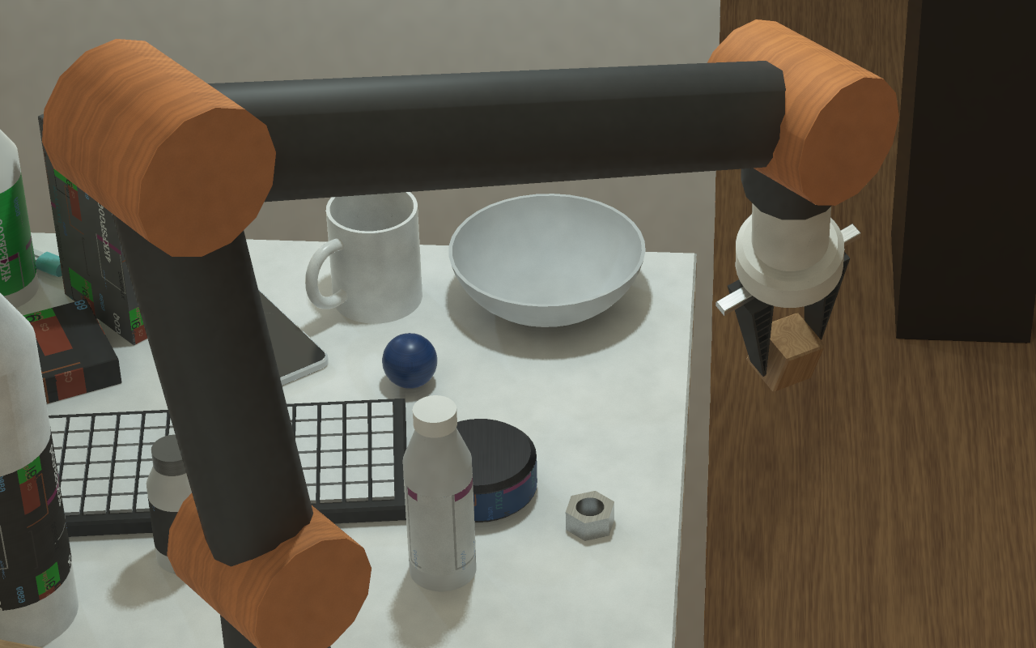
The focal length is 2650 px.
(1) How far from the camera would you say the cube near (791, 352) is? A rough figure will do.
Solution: It's about 6 feet away.
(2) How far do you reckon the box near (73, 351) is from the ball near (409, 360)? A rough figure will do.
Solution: Approximately 1 foot.
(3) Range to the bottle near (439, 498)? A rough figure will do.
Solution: Somewhere near 6 feet.
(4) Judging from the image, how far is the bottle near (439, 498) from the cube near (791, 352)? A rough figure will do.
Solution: Around 1 foot.
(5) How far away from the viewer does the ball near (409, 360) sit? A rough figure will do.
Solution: Depth: 7 feet.
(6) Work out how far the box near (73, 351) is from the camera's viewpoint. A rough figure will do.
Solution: It's roughly 7 feet from the lens.
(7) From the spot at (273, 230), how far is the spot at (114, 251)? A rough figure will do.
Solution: They're about 2 feet apart.
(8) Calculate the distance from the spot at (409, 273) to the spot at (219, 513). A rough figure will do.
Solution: Roughly 2 feet.
